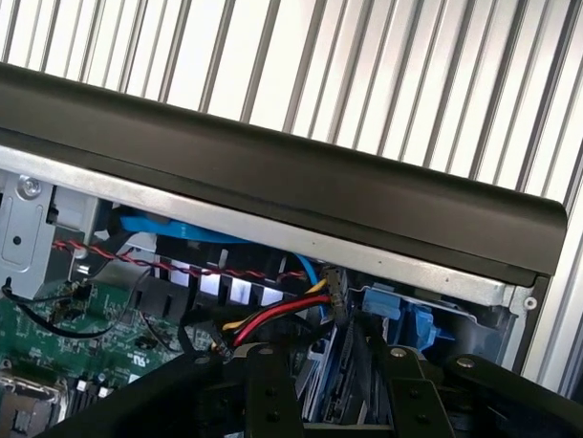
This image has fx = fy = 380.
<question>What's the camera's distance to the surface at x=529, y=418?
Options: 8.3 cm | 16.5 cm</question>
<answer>8.3 cm</answer>
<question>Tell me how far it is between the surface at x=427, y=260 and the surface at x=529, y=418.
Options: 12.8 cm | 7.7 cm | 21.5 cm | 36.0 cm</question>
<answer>7.7 cm</answer>
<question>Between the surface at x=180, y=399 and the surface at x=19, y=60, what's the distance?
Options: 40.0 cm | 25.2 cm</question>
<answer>40.0 cm</answer>
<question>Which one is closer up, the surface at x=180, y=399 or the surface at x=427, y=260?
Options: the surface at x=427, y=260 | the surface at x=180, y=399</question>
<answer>the surface at x=180, y=399</answer>
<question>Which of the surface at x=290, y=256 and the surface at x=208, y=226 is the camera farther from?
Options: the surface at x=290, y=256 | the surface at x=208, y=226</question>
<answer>the surface at x=290, y=256</answer>
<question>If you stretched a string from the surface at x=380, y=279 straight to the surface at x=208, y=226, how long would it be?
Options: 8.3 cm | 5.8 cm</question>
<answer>8.3 cm</answer>
